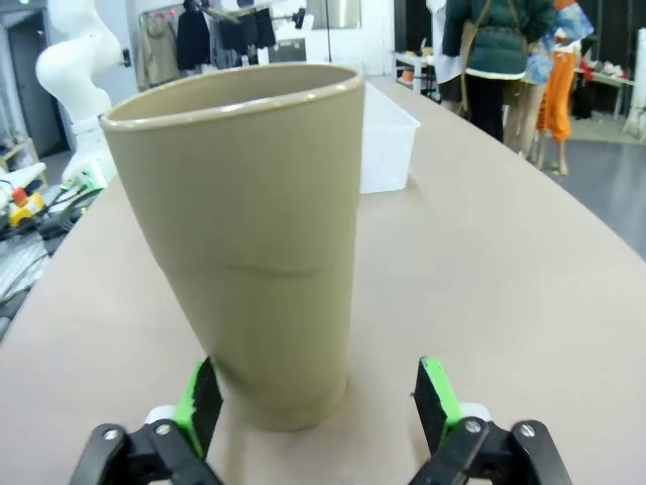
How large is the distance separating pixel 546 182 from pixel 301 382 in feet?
1.327

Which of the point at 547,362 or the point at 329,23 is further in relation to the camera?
the point at 329,23

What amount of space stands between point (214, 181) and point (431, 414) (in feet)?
0.321

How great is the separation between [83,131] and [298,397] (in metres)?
0.841

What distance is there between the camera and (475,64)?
1.525 meters

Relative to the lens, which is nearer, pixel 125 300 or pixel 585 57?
pixel 125 300

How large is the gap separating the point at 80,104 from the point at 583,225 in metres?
0.929

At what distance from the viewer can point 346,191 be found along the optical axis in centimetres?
10.2

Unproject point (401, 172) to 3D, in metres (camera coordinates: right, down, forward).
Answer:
(0.078, -0.088, 0.367)

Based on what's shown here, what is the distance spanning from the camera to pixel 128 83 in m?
3.118

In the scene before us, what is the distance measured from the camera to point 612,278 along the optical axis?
24.6cm

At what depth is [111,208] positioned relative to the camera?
1.310 feet

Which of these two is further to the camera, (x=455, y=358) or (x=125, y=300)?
(x=125, y=300)

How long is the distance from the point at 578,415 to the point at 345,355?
0.471 feet

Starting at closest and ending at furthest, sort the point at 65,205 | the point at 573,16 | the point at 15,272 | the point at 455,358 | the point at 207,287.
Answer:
the point at 207,287 → the point at 455,358 → the point at 15,272 → the point at 65,205 → the point at 573,16

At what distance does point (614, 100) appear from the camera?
3.856 metres

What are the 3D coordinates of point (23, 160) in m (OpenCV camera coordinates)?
(-2.636, -0.844, 2.321)

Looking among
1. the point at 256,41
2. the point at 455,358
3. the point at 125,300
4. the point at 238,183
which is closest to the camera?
the point at 238,183

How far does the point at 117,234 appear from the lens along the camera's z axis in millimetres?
345

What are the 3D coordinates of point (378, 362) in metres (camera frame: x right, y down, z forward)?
(0.031, 0.062, 0.208)

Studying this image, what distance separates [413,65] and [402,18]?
48.21 inches

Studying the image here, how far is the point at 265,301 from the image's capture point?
107 mm

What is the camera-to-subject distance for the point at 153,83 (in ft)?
10.571
